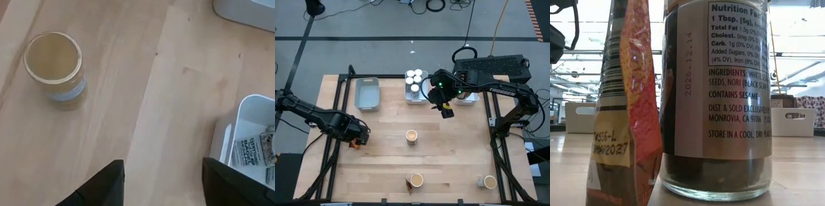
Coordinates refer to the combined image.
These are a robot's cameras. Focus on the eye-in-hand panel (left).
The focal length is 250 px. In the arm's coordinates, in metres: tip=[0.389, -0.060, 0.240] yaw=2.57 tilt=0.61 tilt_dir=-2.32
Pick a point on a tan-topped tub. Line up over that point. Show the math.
Tan-topped tub: at (54, 64)
Where the gripper would land: (123, 182)
Error right in the image ≈ -0.080 m
Error up in the image ≈ 0.115 m
Image right, in the arm's axes = (cos(yaw), sin(yaw)) = (cos(2.57), sin(2.57)) = (-0.841, 0.541)
Image up, in the arm's axes = (-sin(yaw), cos(yaw)) = (-0.541, -0.841)
Move = error right * image right + error up * image up = -0.080 * (-0.841, 0.541) + 0.115 * (-0.541, -0.841) = (0.005, -0.140) m
Target = tip + move = (0.389, -0.060) + (0.005, -0.140) = (0.394, -0.200) m
Distance to move = sqrt(0.005^2 + (-0.140)^2) = 0.140 m
Lined up already (within 0.02 m)? 0.140 >= 0.02, so no
